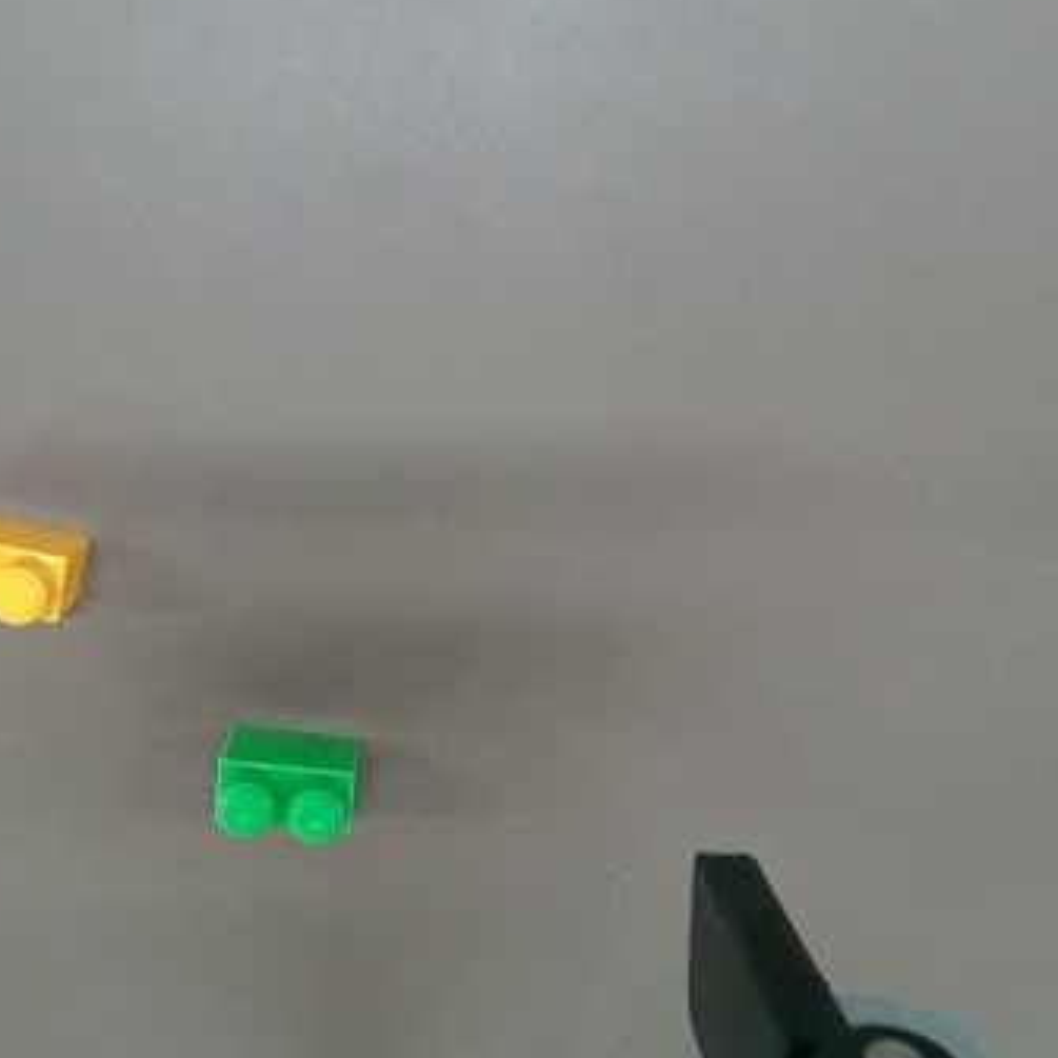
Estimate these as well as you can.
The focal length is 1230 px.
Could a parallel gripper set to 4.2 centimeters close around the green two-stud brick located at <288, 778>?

no

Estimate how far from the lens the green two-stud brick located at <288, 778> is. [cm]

about 55.0 centimeters

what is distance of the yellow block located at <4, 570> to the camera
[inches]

about 20.5 inches

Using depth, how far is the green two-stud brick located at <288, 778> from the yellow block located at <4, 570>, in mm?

about 156 millimeters

